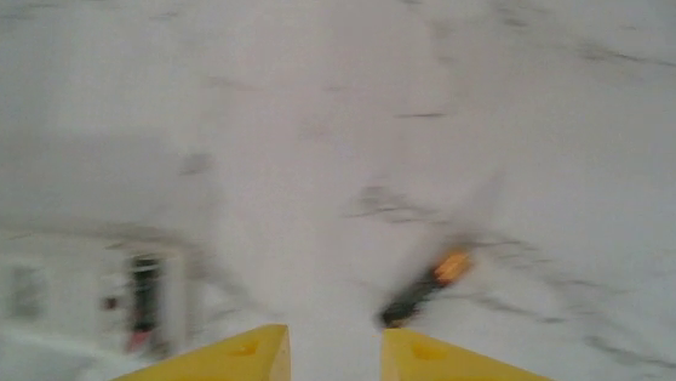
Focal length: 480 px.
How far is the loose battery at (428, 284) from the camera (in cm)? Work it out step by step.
Real size: about 4.3 cm
Edge pixels: (382, 324), (467, 253)
Apparent size = sqrt((467 - 382)^2 + (324 - 253)^2) = 111 px
Depth = focal length * real size / apparent size = 480 * 4.3 / 111 = 18.6 cm
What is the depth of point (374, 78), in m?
0.19
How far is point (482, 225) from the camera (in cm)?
18.2
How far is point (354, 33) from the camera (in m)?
0.20
